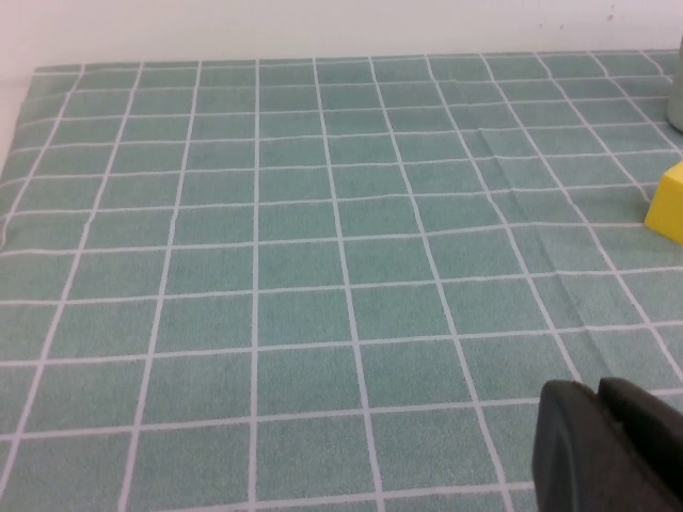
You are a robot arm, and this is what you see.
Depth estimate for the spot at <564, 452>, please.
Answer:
Along the camera's viewing axis, the spot at <564, 452> is 9.9 cm out.
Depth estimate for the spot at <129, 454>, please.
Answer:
Along the camera's viewing axis, the spot at <129, 454> is 26.5 cm out.
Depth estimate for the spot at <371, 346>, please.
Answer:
Along the camera's viewing axis, the spot at <371, 346> is 31.2 cm out.
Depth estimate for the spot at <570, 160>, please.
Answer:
Along the camera's viewing axis, the spot at <570, 160> is 45.0 cm out.
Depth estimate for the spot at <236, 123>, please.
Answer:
Along the camera's viewing axis, the spot at <236, 123> is 48.8 cm out.
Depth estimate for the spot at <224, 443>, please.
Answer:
Along the camera's viewing axis, the spot at <224, 443> is 27.0 cm out.
